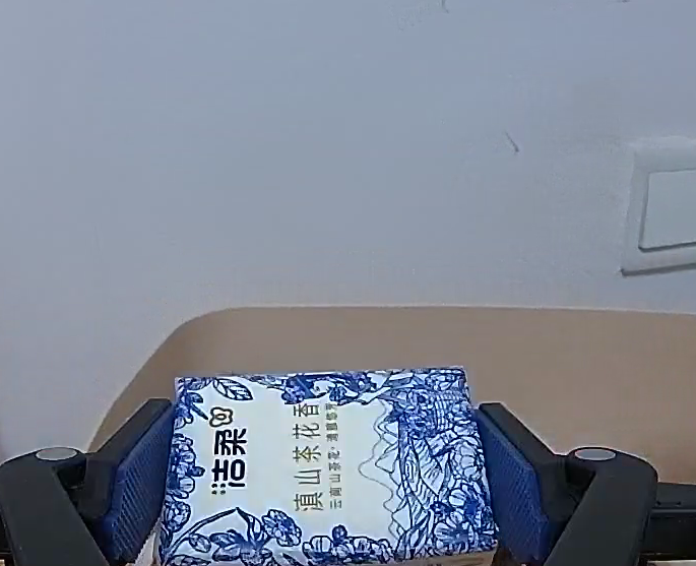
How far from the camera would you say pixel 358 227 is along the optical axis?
0.417 m

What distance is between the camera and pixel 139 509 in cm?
11.5

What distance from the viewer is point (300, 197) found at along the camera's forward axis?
0.400m

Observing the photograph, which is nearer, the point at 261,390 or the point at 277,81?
the point at 261,390

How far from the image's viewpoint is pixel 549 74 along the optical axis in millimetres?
415

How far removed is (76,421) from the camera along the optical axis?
412 millimetres

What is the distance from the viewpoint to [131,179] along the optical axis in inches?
14.50

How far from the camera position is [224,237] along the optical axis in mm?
396

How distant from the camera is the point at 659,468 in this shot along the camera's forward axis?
387mm

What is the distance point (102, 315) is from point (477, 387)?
7.91 inches

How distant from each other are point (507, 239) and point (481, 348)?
0.097 meters

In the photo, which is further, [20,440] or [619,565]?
[20,440]

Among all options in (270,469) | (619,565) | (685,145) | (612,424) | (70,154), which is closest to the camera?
(619,565)

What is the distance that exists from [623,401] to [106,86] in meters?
0.307

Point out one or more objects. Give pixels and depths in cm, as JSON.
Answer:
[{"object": "blue-and-white tissue pack", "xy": [330, 467], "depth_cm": 13.3}, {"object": "beige bin", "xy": [635, 346], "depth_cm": 36.8}]

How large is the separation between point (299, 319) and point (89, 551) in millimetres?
298

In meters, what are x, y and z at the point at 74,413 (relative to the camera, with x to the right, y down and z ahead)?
(-0.155, 0.075, 0.410)

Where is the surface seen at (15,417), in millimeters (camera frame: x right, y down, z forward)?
(-188, 78, 399)
